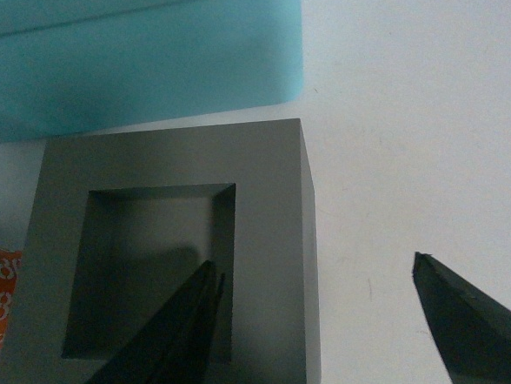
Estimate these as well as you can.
Input: Is the blue box at (x=96, y=52) still farther away than 0.03 metres along the line the tool tip is pointing? Answer yes or no.
Output: yes
Input: Teleop check: in the wrist view, should I jog up or down to line up with the blue box at (x=96, y=52), and how far? No need to be exact. Tell me briefly.
Output: The blue box at (x=96, y=52) is 0.05 metres up.
Input: Would lining up on the blue box at (x=96, y=52) mean heading right? Answer yes or no.
Output: no
